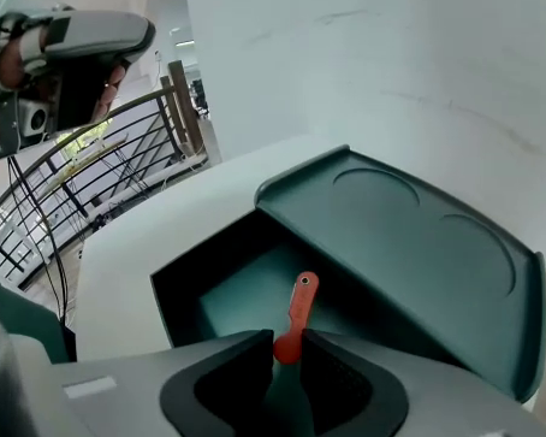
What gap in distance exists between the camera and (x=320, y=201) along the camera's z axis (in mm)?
151

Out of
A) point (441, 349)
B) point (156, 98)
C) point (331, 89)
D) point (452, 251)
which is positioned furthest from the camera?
point (156, 98)

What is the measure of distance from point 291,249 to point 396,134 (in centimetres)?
31.9

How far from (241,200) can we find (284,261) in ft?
0.45

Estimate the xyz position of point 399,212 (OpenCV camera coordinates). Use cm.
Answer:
(10.3, -0.7, 12.9)

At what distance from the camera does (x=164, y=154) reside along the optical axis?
2142mm

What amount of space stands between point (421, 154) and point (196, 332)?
1.419 feet

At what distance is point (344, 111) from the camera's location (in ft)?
1.23

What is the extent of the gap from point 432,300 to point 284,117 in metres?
0.61

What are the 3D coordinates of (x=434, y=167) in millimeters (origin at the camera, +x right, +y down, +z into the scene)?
(293, -104, 260)

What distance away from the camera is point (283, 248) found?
0.629 feet

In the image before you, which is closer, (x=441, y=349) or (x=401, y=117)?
(x=441, y=349)

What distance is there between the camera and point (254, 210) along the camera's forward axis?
6.23 inches

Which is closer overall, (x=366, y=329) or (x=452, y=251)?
(x=452, y=251)

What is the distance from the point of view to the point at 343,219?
0.434ft

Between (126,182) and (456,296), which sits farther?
(126,182)

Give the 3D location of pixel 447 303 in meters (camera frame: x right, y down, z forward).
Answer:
(0.101, 0.047, 0.070)

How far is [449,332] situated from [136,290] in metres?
0.29

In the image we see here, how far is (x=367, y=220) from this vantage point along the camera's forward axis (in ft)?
0.42

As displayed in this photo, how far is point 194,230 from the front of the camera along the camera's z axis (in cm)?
24.2

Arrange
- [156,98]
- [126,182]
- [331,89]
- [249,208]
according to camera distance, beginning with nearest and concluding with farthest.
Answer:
[249,208]
[331,89]
[156,98]
[126,182]

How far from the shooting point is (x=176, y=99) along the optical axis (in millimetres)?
1955

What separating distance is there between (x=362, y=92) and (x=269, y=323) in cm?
43.6
